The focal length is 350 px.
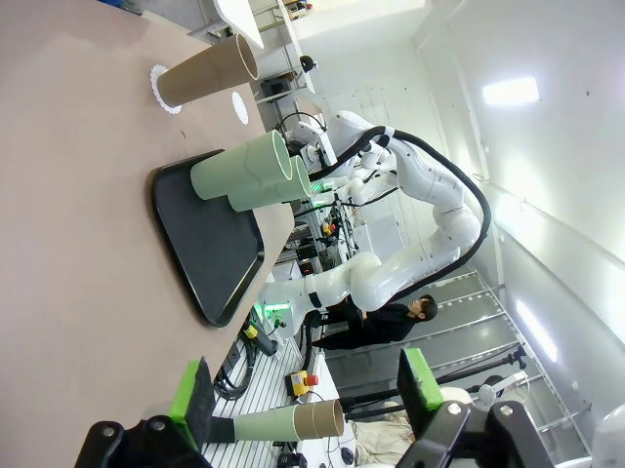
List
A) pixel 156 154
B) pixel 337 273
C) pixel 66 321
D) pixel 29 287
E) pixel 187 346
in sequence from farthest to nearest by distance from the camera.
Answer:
pixel 337 273 > pixel 156 154 > pixel 187 346 > pixel 66 321 > pixel 29 287

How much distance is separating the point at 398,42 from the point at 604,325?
460.6 centimetres

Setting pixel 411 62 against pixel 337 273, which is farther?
pixel 411 62

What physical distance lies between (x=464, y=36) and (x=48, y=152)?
4187mm

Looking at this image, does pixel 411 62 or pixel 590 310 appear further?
pixel 411 62

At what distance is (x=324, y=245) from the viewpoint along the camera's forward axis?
8.720ft

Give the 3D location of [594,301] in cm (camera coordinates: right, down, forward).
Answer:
(234.8, 53.7, 222.6)

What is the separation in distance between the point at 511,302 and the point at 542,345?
0.924 meters

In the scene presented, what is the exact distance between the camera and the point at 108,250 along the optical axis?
35.1 cm

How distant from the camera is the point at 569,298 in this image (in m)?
2.671

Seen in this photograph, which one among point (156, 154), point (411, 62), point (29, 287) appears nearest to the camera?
point (29, 287)

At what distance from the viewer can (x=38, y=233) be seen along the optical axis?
0.258 meters

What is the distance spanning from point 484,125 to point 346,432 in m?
3.623

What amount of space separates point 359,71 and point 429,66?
3.539ft

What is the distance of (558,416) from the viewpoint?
8.404 ft

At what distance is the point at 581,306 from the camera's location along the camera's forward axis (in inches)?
97.53

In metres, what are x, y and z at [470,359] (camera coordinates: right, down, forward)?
(1.722, 1.322, 3.406)

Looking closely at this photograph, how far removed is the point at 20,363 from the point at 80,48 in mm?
374

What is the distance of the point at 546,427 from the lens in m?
2.508

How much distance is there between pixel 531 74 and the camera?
236.6cm

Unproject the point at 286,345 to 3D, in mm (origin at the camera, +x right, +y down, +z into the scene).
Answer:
(-85, 384, 1211)

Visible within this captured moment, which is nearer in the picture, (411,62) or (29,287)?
(29,287)

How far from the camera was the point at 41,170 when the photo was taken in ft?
0.892
